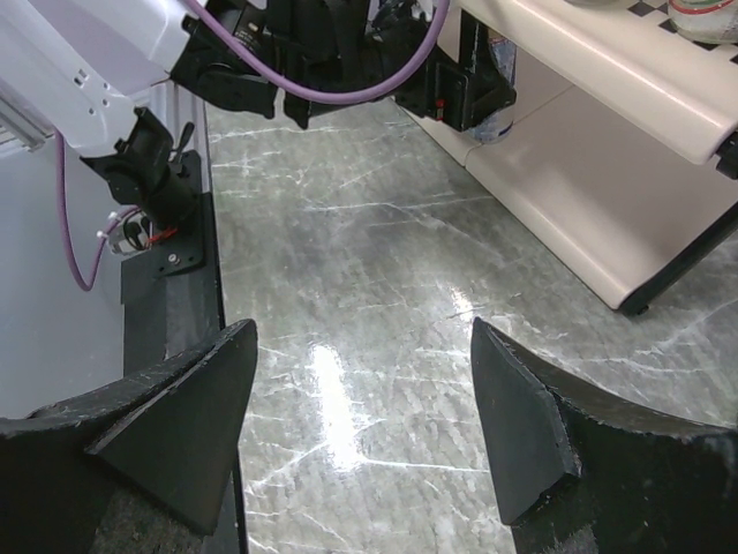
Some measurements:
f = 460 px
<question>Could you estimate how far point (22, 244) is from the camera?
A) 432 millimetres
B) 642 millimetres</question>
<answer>B</answer>
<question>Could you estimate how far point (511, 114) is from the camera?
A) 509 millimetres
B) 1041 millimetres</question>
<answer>A</answer>
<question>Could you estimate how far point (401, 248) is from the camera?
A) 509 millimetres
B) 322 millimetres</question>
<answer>A</answer>
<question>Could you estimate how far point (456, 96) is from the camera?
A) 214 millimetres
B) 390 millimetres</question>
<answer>B</answer>
